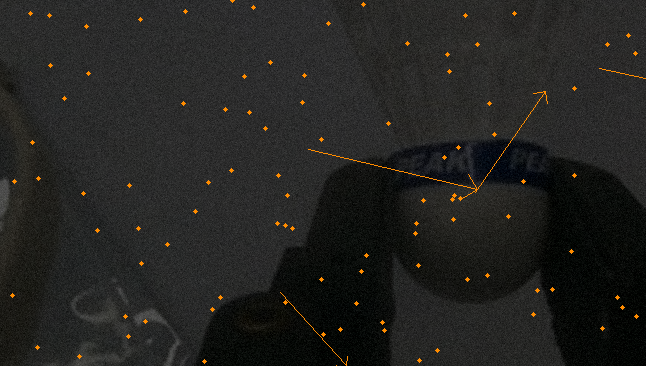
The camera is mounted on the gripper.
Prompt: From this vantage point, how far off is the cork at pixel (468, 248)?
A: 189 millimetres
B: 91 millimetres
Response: B

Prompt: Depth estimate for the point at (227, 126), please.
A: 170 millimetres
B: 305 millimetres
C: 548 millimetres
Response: B

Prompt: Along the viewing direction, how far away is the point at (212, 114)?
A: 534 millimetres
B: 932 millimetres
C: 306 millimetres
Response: C

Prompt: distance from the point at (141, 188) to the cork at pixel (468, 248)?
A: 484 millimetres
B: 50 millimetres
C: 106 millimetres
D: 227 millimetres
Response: D

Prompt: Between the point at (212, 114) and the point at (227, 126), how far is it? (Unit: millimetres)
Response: 9 millimetres

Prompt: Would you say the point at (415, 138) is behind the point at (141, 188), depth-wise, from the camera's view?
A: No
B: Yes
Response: A

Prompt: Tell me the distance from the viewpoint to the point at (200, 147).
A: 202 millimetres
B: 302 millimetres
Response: B

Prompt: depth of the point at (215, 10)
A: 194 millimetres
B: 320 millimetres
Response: B

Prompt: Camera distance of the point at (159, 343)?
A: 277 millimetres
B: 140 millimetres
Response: A

